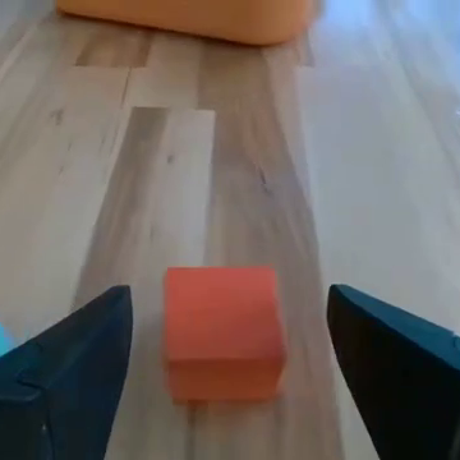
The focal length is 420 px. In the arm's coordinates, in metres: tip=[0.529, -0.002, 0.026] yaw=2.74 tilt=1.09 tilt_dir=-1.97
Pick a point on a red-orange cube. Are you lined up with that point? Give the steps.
Red-orange cube: at (221, 329)
Where the gripper would land if lowered straight down: (235, 305)
Offset right in the picture ≈ -0.004 m
Offset up in the picture ≈ -0.006 m
Picture right, in the arm's axes = (cos(yaw), sin(yaw)) = (cos(2.74), sin(2.74)) = (-0.920, 0.391)
Picture up, in the arm's axes = (-sin(yaw), cos(yaw)) = (-0.391, -0.920)
Move = offset right × picture right + offset up × picture up = -0.004 × (-0.920, 0.391) + (-0.006) × (-0.391, -0.920) = (0.006, 0.004) m
New position = tip + move = (0.529, -0.002) + (0.006, 0.004) = (0.535, 0.002) m
Distance to move = √(0.006² + 0.004²) = 0.007 m
Lined up (within 0.02 m)? 0.007 < 0.02, so yes
